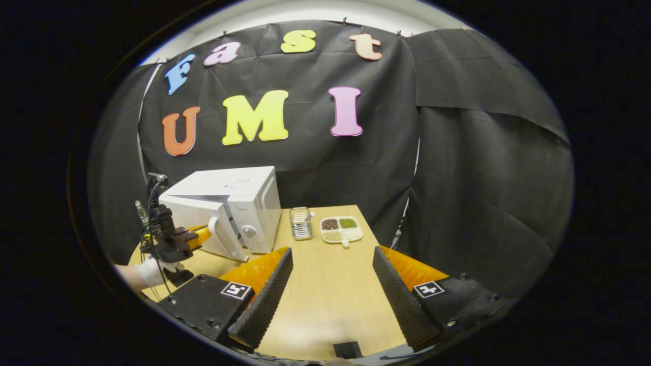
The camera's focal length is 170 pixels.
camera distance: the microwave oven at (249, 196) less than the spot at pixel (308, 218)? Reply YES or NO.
YES
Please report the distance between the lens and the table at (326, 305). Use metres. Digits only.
0.312
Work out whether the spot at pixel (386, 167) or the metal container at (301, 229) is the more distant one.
spot at pixel (386, 167)
